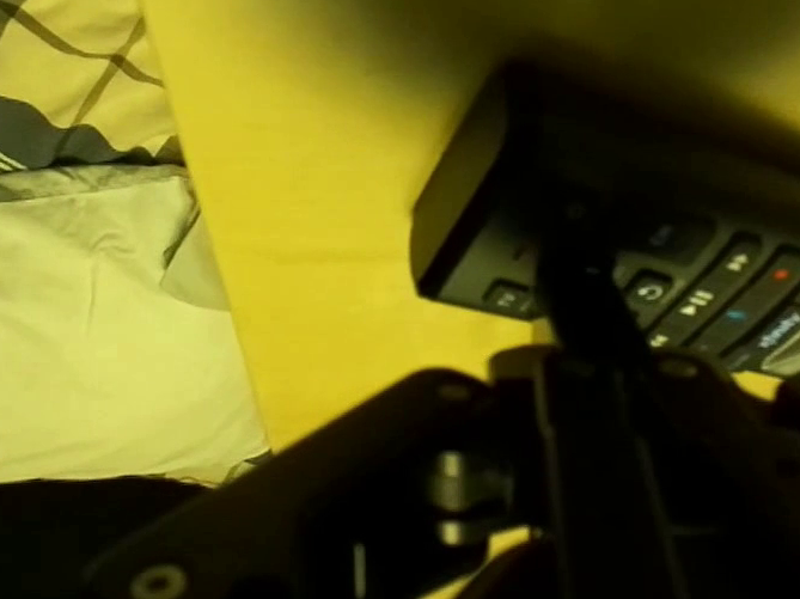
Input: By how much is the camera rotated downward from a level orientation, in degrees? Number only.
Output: 39
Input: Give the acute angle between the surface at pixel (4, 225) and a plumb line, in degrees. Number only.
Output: 54
